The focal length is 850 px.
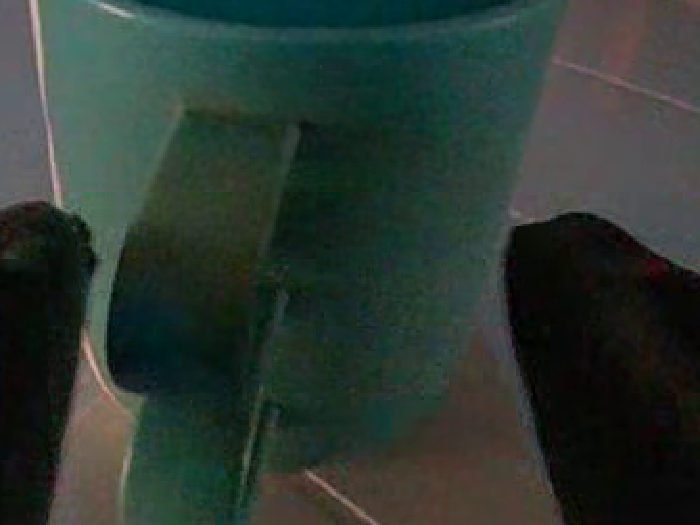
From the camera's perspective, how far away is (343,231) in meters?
0.103

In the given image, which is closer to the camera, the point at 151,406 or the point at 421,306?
the point at 151,406

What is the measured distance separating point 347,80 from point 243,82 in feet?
0.036

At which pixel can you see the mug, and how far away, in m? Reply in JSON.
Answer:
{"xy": [299, 145], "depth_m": 0.093}

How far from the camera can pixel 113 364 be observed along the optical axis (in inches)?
3.25

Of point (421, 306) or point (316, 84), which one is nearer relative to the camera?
point (316, 84)

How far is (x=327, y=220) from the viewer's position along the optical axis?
0.102 meters

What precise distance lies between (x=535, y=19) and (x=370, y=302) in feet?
0.136

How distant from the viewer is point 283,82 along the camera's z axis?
0.088 meters

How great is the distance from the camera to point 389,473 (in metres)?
0.153

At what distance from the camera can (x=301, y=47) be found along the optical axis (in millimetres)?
86

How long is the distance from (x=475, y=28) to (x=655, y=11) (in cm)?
32.5

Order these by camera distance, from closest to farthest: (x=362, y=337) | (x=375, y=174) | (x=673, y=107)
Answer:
(x=375, y=174) < (x=362, y=337) < (x=673, y=107)

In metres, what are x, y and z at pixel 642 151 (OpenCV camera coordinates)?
(0.089, -0.035, 0.272)

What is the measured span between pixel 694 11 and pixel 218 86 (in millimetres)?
353

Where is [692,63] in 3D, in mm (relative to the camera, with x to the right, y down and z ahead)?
(130, -77, 338)

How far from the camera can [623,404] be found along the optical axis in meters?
0.073

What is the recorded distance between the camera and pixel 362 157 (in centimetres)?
9.7
